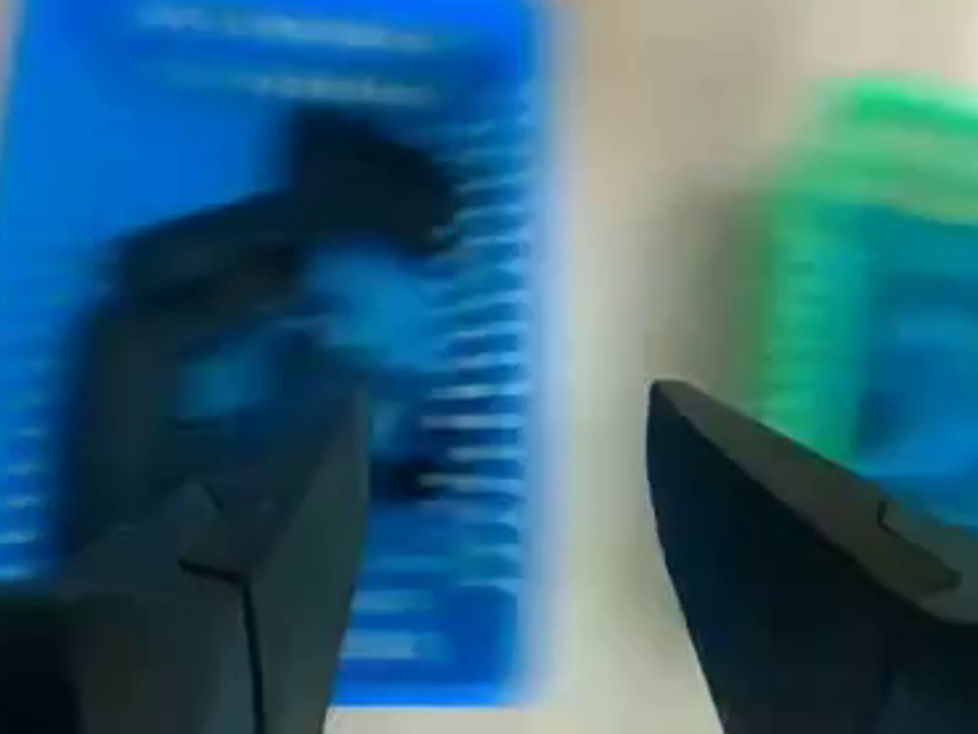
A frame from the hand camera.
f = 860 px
Question: In gripper-forward terms, how far away is the green basket seen at column 918, row 149 from the tips? Tell me briefly.
Answer: Around 5 in forward.

Question: Is the blue basket seen at column 181, row 41 positioned less than 8 in from the arm's fingertips?
Answer: Yes.

Question: The green basket seen at column 918, row 149 — left of the gripper or not?
Answer: No.

